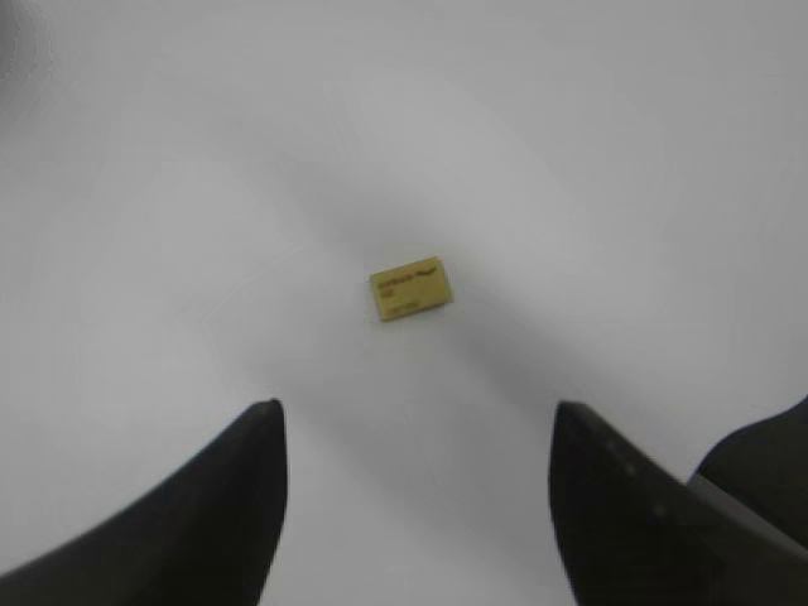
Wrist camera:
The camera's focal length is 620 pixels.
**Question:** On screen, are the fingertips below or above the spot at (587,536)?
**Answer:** Above.

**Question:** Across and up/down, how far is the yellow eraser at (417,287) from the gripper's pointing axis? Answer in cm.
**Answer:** 0.2 centimeters to the right, 2.3 centimeters down.

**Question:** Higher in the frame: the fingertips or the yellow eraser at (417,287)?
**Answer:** The yellow eraser at (417,287).

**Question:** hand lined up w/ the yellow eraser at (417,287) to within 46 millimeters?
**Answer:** Yes.

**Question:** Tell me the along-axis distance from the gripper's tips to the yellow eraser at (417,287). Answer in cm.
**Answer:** Approx. 15.0 centimeters.

